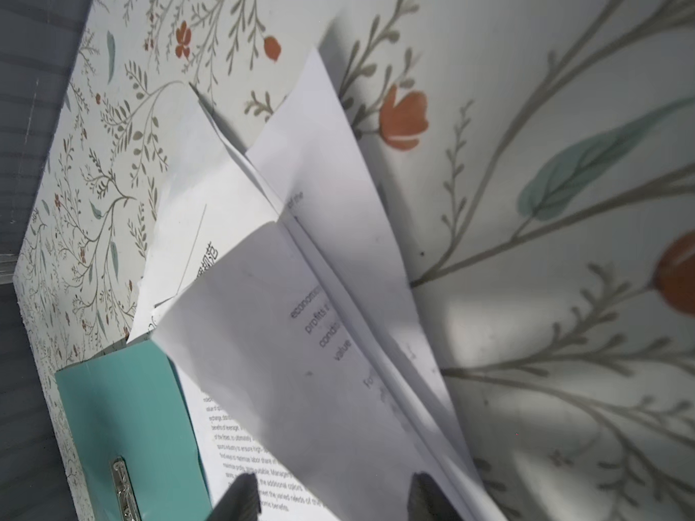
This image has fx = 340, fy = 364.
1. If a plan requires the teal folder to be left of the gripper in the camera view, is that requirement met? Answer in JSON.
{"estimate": "yes"}
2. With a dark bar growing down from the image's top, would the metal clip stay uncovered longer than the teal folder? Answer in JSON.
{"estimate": "yes"}
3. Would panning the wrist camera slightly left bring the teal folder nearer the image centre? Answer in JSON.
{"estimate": "yes"}
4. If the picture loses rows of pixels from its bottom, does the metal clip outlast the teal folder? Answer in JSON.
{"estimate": "no"}
